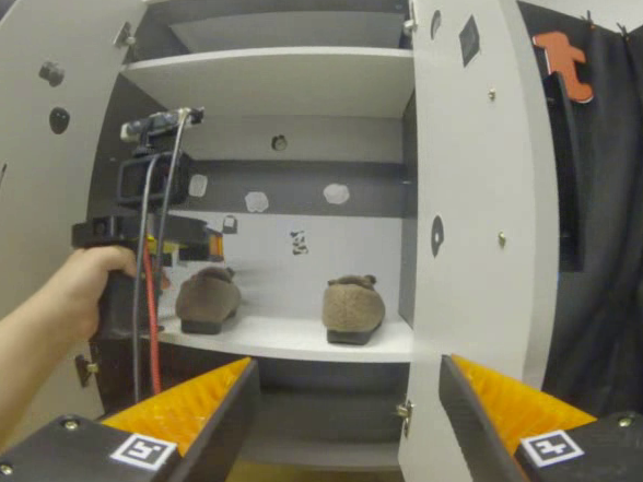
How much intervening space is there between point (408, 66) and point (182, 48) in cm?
51.2

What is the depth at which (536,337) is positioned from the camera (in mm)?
136

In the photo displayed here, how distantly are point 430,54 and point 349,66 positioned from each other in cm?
18.1

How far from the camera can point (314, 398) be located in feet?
2.022

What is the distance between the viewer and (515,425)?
84mm

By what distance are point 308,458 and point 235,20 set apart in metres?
0.865

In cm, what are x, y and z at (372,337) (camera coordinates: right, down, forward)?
(6.9, 15.4, 47.1)

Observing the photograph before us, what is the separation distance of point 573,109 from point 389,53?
67.6 centimetres

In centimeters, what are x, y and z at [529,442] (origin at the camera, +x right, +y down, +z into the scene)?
(5.3, 6.3, 6.7)

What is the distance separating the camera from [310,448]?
45.6 cm

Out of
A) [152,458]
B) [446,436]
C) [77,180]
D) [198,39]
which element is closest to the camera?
[152,458]

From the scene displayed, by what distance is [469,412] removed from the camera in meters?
0.103

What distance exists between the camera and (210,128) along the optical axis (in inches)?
27.95

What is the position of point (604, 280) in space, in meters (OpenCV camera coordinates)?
(0.761, 0.139, 0.720)

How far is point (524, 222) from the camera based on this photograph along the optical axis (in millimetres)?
148

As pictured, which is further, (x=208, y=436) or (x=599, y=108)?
(x=599, y=108)

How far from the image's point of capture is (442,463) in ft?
0.736

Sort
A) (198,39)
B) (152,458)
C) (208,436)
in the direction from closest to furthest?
(152,458), (208,436), (198,39)

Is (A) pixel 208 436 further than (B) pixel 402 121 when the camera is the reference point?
No

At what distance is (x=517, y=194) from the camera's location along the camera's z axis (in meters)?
0.154

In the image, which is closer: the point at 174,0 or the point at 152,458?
the point at 152,458

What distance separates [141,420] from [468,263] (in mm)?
213

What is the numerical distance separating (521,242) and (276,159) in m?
0.614
